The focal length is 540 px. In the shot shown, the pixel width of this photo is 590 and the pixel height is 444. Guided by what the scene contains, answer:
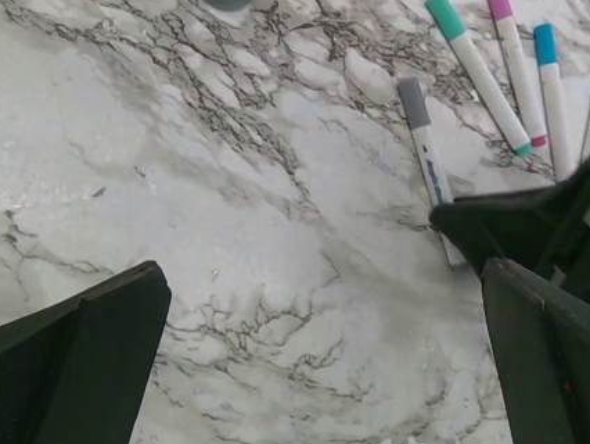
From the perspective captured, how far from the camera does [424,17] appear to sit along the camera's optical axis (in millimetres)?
339

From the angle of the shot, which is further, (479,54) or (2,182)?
(479,54)

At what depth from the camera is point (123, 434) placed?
12.7 cm

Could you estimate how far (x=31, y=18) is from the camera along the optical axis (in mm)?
245

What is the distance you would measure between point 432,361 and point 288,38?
205 millimetres

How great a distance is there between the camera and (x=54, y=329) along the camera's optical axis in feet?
0.33

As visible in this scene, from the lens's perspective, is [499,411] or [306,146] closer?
[306,146]

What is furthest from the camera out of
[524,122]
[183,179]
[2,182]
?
[524,122]

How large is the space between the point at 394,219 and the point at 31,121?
0.628 feet

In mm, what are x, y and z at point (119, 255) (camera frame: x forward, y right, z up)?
(253, -78, -15)

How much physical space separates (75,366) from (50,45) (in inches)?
7.47

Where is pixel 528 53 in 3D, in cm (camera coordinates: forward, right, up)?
(37.9, 17.1, 12.4)

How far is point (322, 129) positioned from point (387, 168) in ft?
0.15

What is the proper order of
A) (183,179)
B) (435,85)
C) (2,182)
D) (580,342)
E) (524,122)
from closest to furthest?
(580,342) < (2,182) < (183,179) < (435,85) < (524,122)

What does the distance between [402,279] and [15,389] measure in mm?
253

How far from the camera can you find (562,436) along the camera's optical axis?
0.308 ft

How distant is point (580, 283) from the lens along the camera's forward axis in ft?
0.74

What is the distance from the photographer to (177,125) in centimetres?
26.8

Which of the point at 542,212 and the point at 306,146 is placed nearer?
the point at 542,212

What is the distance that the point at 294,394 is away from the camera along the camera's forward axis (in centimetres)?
28.3

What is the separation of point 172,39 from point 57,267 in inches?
4.69

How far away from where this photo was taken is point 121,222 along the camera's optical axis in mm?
255

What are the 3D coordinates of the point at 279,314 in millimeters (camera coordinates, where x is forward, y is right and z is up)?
(283, -8, -47)
